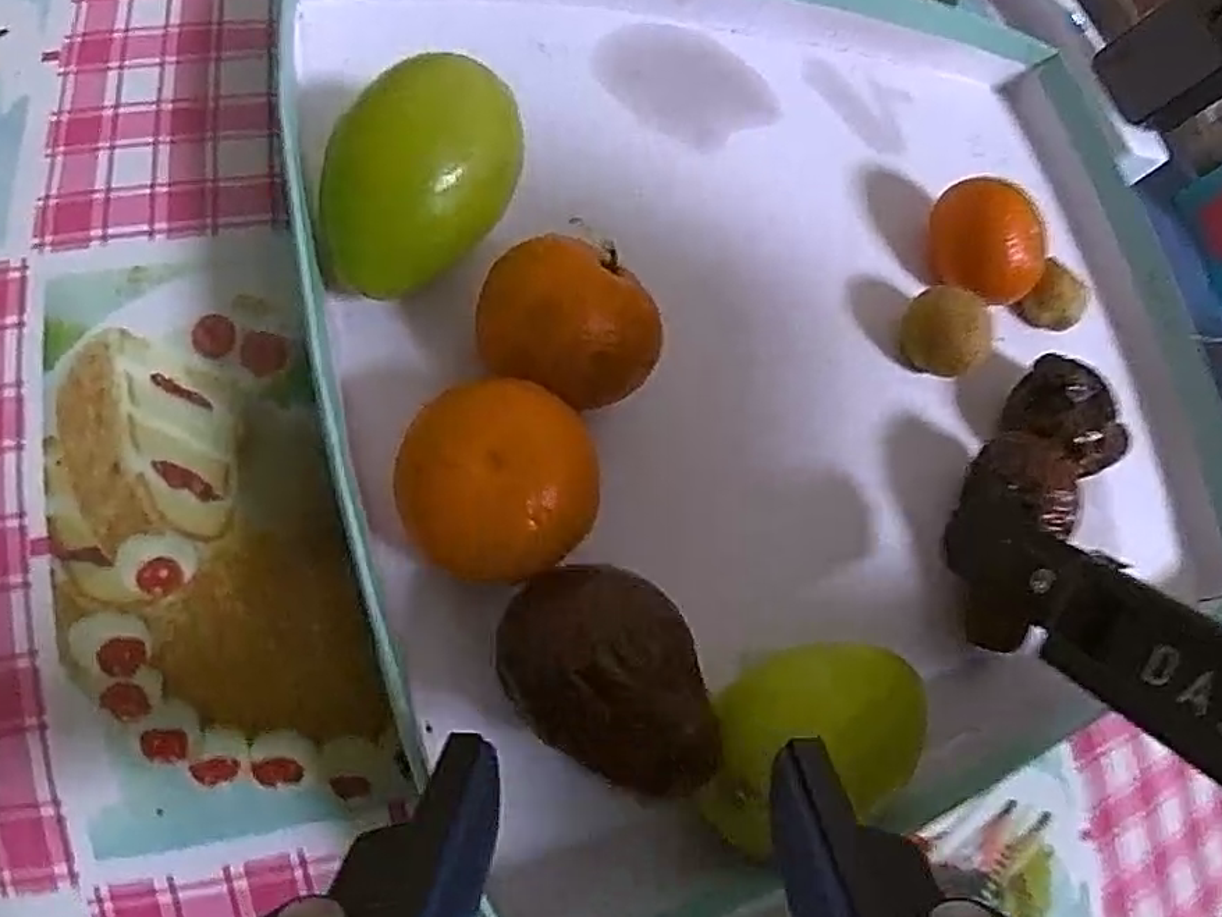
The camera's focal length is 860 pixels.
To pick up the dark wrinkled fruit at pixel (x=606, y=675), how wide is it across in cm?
3
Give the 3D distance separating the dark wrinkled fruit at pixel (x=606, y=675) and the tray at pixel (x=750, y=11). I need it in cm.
21
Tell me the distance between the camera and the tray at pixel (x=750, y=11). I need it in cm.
23
